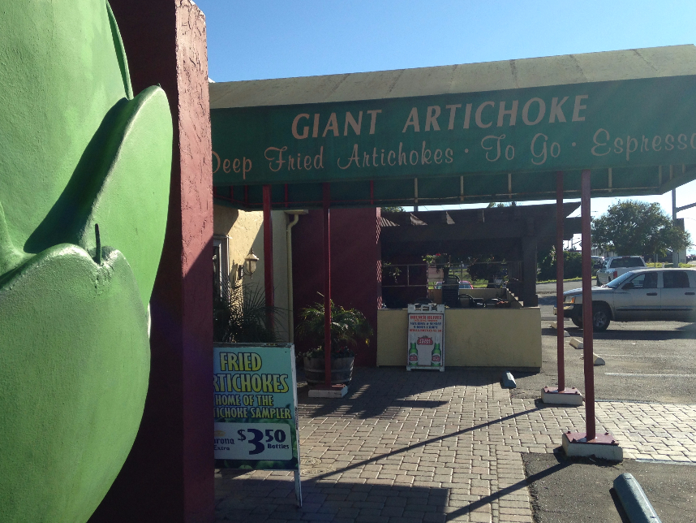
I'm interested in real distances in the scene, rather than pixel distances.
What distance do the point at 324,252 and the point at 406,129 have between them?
3.48m

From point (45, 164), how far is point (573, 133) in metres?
5.39

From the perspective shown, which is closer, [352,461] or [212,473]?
[212,473]

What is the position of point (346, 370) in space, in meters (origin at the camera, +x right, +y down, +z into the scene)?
(-0.02, 1.79, 10.17)

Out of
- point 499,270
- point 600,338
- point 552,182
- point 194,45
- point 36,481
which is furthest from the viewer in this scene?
point 499,270

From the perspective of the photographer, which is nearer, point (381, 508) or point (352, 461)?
point (381, 508)

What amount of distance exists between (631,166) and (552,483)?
3032mm

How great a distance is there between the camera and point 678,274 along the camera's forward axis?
19.0 m

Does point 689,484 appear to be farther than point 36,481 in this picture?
Yes

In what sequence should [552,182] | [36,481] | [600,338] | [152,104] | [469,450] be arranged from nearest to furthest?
[36,481]
[152,104]
[469,450]
[552,182]
[600,338]

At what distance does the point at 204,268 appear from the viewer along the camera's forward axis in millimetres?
4619

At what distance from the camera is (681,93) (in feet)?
18.7

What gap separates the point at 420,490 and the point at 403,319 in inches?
270

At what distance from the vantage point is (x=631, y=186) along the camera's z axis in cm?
779

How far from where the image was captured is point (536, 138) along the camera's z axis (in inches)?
239

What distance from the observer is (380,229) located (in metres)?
14.5

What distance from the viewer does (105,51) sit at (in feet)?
6.44

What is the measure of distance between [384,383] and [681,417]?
4.50 meters

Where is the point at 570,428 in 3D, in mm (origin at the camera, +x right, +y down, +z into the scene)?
(2685, 2012, 7506)

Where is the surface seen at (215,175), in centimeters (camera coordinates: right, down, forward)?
(-150, -97, 708)

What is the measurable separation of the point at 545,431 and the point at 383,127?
406cm

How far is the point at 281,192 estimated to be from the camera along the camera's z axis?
964 cm

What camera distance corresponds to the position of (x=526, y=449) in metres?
6.72
